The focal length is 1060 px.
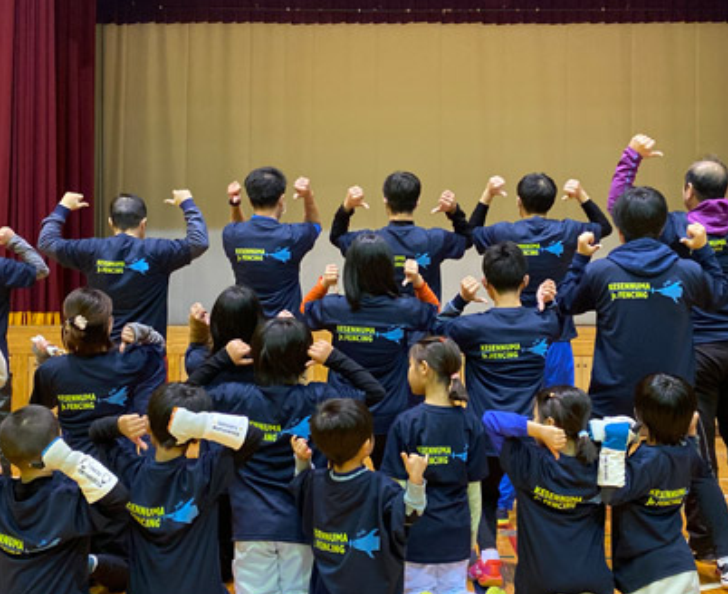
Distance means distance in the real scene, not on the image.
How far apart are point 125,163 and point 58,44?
1824 millimetres

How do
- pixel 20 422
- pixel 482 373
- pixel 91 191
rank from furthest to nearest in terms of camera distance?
pixel 91 191, pixel 482 373, pixel 20 422

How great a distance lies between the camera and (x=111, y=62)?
12.0 m

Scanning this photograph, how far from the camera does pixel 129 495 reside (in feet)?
12.1

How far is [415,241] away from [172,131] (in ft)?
24.9

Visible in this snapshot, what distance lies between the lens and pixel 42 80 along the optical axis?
1028 cm

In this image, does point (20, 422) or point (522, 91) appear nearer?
point (20, 422)

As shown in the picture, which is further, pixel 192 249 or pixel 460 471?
pixel 192 249

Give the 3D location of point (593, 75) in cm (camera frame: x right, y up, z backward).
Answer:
(259, 250, -1181)

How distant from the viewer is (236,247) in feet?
17.2

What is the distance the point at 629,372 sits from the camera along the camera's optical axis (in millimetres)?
4257

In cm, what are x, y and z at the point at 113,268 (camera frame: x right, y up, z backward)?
(-123, 14, -521)

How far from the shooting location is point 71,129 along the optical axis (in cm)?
1073

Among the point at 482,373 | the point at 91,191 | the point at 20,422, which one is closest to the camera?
the point at 20,422

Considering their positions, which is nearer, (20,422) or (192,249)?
(20,422)

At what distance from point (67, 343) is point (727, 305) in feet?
9.65

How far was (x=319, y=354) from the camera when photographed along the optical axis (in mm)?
3938

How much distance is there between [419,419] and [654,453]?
0.87 m

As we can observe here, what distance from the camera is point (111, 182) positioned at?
39.6ft

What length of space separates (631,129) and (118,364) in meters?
8.62

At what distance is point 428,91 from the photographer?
11.9 m

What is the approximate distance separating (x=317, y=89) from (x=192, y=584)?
897 centimetres

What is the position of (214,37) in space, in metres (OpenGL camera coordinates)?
(-1.70, 2.96, -12.03)
